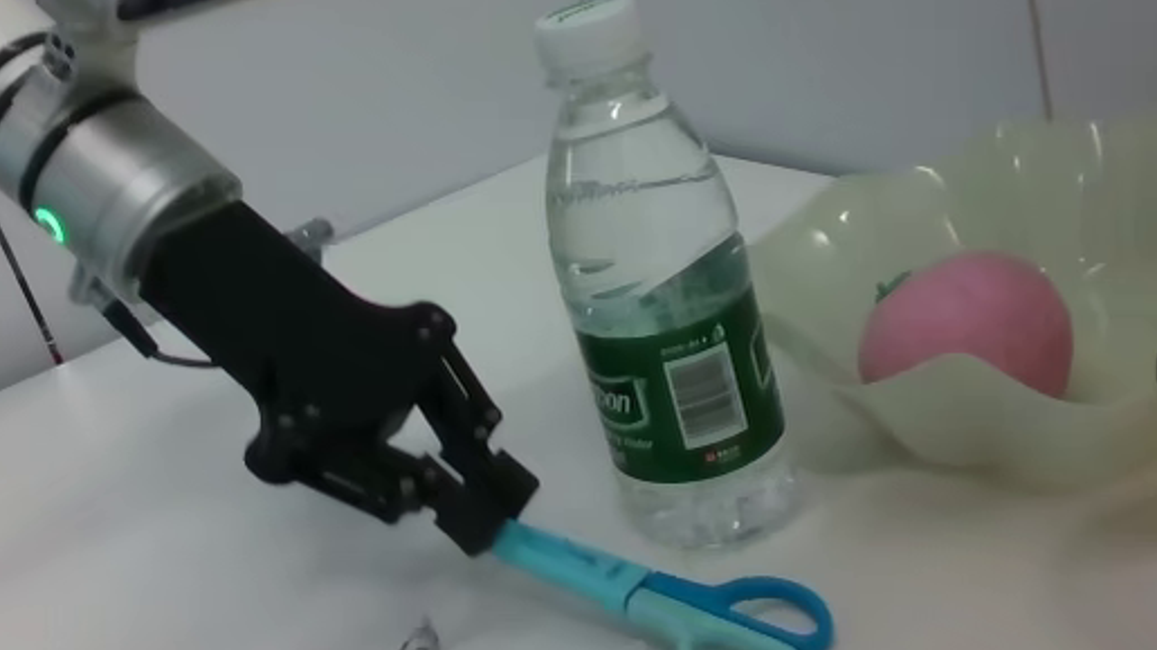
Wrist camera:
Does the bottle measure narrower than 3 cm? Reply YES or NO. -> NO.
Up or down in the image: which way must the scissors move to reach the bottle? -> up
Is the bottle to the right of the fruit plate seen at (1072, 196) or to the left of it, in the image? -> left
